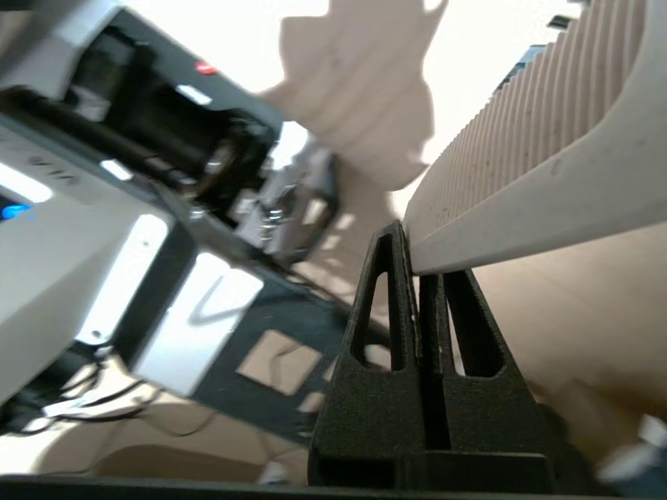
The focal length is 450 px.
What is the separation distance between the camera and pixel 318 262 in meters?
0.880

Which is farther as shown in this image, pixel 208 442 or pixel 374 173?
pixel 208 442

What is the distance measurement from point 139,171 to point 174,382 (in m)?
0.183

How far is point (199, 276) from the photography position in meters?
0.355

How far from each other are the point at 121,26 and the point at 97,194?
1.606ft

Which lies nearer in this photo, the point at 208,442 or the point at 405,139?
the point at 405,139

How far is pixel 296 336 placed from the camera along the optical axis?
0.376 metres

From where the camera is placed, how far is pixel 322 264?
2.898ft

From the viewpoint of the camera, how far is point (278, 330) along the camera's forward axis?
1.226 feet

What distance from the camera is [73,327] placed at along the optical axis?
0.353 meters

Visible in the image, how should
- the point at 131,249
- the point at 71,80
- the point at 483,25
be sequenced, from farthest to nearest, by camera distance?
the point at 71,80, the point at 131,249, the point at 483,25

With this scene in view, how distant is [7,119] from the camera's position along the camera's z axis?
349 millimetres

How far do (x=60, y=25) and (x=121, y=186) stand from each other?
490 mm

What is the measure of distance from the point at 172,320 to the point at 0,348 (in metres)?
0.150

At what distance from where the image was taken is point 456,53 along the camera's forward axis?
0.199 metres

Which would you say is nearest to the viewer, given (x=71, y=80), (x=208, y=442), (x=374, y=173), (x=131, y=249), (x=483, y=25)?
(x=483, y=25)

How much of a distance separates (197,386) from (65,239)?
0.177 meters

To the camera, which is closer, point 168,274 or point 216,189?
point 168,274

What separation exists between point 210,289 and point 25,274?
0.136m

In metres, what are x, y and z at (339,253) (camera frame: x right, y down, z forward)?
(0.013, 0.005, 0.869)

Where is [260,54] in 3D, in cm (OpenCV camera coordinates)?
(-3.3, -8.9, 20.8)

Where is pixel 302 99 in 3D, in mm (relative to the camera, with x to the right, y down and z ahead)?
(-14, -72, 216)

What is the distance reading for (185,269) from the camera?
35.7 cm
